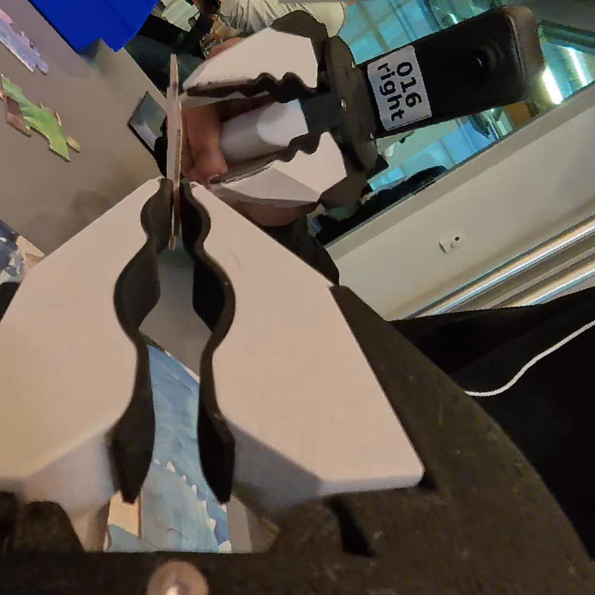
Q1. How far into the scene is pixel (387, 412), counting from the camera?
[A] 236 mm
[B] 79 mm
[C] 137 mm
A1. B

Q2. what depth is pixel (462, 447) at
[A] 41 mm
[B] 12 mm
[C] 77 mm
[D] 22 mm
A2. C

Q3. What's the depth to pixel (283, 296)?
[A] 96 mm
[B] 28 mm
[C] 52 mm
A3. A

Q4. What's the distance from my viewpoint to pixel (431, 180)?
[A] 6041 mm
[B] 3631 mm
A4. B

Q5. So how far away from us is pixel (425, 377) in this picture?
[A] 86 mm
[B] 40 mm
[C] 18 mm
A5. A

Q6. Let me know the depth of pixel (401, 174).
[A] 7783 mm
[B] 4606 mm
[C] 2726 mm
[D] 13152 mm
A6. B

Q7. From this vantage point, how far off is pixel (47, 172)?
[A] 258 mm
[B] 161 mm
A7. A

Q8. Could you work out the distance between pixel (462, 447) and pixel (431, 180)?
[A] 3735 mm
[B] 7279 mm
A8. A

